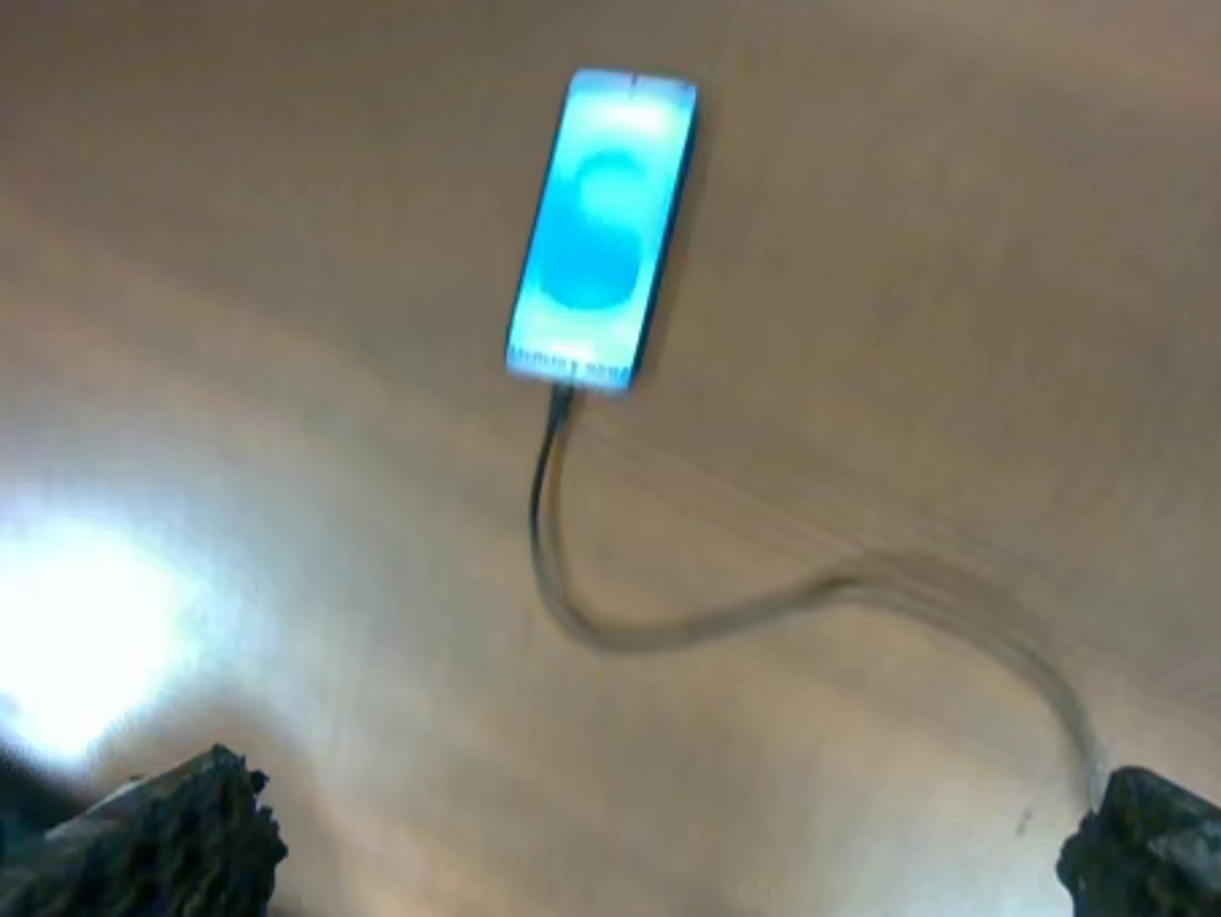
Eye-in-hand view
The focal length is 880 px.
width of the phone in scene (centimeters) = 8
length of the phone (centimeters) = 17
